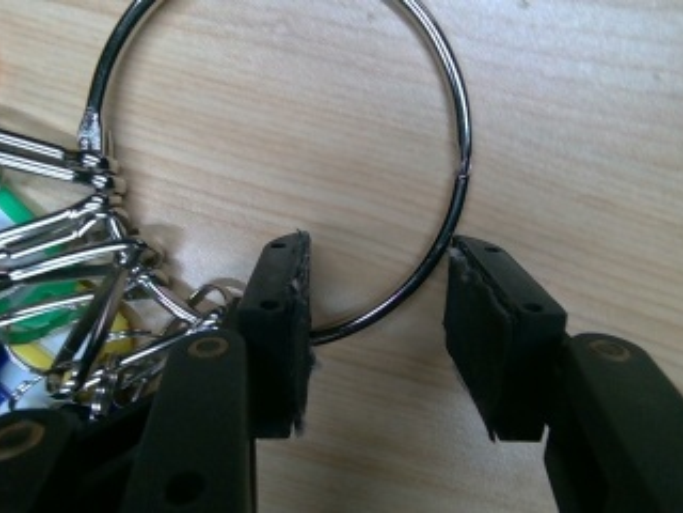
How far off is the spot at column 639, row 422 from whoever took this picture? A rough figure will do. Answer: about 55 millimetres
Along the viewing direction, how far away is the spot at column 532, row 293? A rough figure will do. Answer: about 73 millimetres
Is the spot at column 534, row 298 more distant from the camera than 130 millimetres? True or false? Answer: false
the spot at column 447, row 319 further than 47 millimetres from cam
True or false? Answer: true
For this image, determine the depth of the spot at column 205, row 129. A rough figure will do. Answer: about 106 millimetres
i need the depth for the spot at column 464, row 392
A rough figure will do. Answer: about 113 millimetres
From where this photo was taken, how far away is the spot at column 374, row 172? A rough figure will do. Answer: about 107 millimetres
